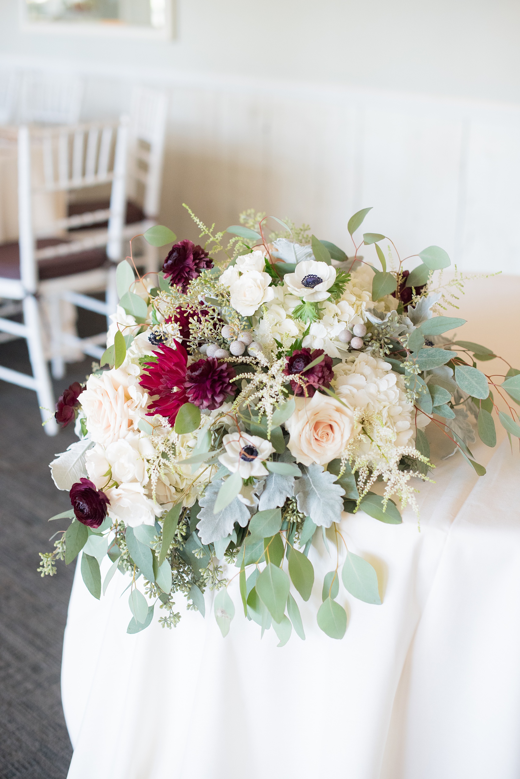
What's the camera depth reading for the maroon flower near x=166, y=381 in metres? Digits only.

1.35

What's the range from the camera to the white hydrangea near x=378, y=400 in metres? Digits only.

1.37

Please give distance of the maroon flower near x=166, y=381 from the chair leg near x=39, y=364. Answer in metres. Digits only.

1.46

